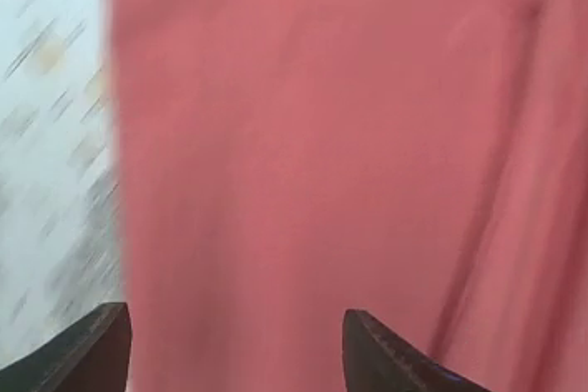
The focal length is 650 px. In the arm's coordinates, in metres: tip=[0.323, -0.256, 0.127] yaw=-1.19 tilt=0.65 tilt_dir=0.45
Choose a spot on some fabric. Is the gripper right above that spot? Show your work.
Fabric: pixel (436, 78)
Spot straight below the gripper: (252, 227)
Offset right in the picture ≈ 0.067 m
Offset up in the picture ≈ 0.056 m
Picture right, in the arm's axes = (cos(yaw), sin(yaw)) = (cos(-1.19), sin(-1.19)) = (0.372, -0.928)
Picture up, in the arm's axes = (-sin(yaw), cos(yaw)) = (0.928, 0.372)
Move = offset right · picture right + offset up · picture up = 0.067 · (0.372, -0.928) + 0.056 · (0.928, 0.372) = (0.077, -0.041) m
New position = tip + move = (0.323, -0.256) + (0.077, -0.041) = (0.400, -0.297) m
Length of the move = √(0.077² + (-0.041)²) = 0.087 m
Lined up (within 0.02 m)? 0.087 ≥ 0.02, so no
